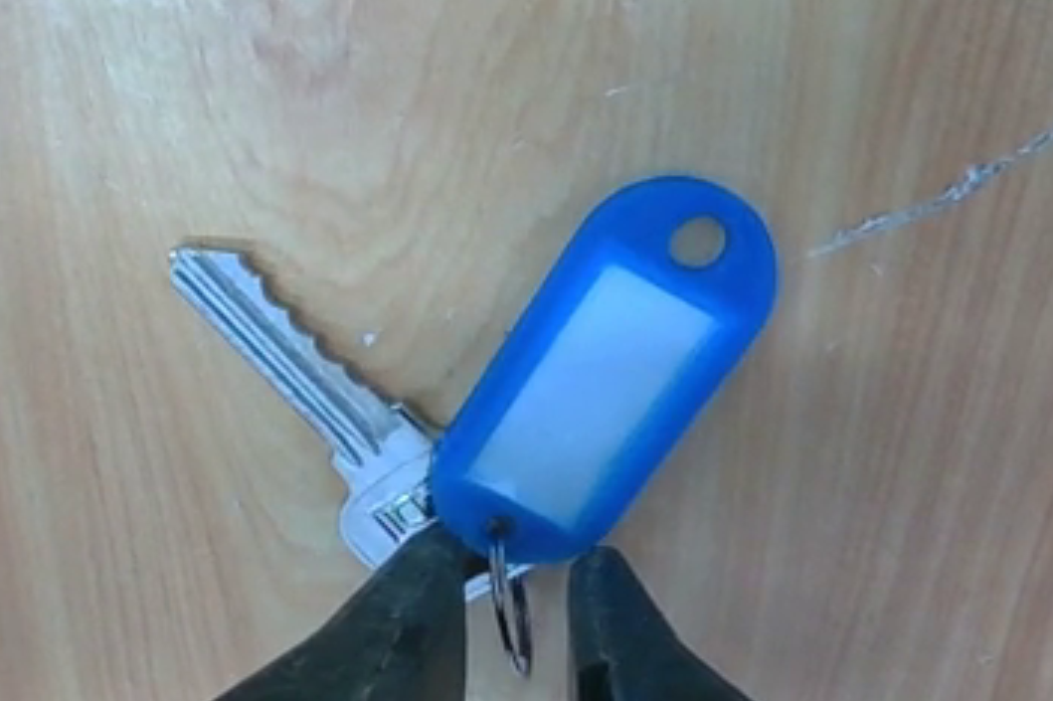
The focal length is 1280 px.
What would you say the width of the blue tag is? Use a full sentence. The estimated width of the blue tag is 2.0 centimeters.
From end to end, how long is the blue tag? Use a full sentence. The longest visible dimension of the blue tag is 4.8 centimeters.
